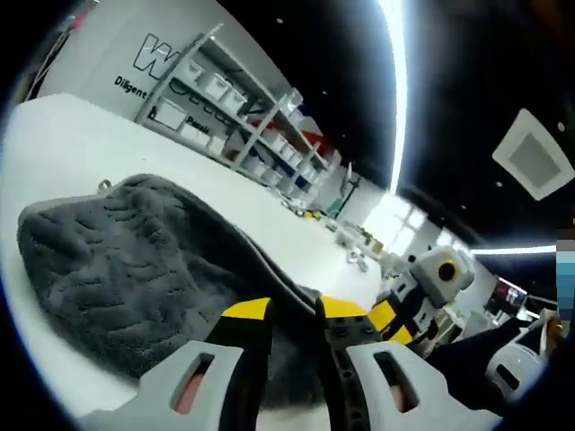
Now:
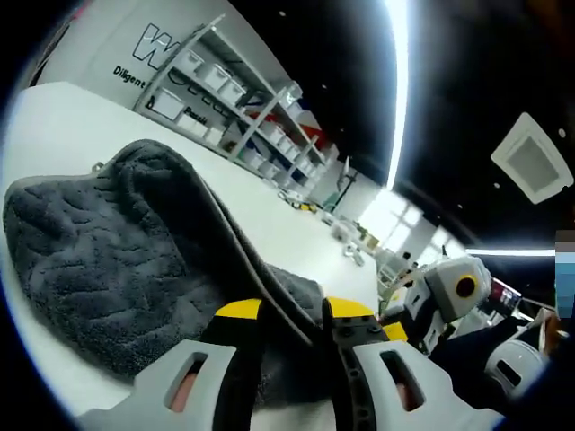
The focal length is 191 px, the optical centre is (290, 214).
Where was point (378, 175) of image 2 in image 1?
[381, 179]
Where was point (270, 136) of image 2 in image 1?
[273, 143]
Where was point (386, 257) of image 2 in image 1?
[392, 261]
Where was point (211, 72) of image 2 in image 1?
[212, 81]
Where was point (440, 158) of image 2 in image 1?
[442, 159]
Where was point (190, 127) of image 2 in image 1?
[192, 136]
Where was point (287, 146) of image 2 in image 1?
[290, 154]
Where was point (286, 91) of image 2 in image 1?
[286, 98]
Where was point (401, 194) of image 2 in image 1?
[404, 197]
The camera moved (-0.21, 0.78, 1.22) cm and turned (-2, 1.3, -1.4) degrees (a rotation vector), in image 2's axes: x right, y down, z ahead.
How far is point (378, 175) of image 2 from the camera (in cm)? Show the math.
In image 1: (381, 179)
Lens distortion: too large to triangulate
Estimated depth ≈ 529.2 cm
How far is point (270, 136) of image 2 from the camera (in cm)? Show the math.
In image 1: (273, 143)
Lens distortion: too large to triangulate
Estimated depth ≈ 303.1 cm
